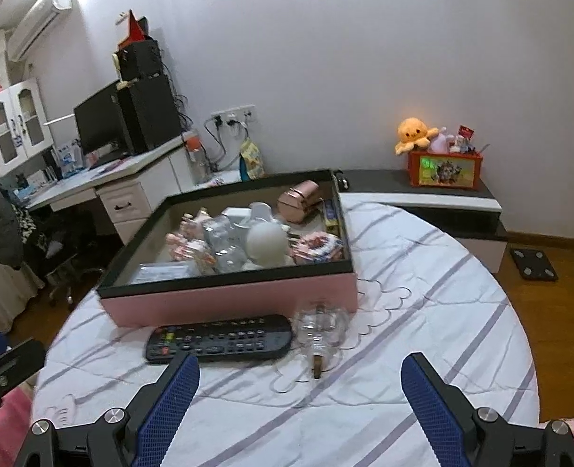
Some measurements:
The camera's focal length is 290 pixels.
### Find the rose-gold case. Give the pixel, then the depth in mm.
(299, 195), 394 mm

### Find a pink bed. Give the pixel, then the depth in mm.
I can't see the pink bed here.

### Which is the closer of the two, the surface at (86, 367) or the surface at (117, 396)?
The surface at (117, 396) is closer.

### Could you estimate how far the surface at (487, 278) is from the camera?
It's 257 mm away.

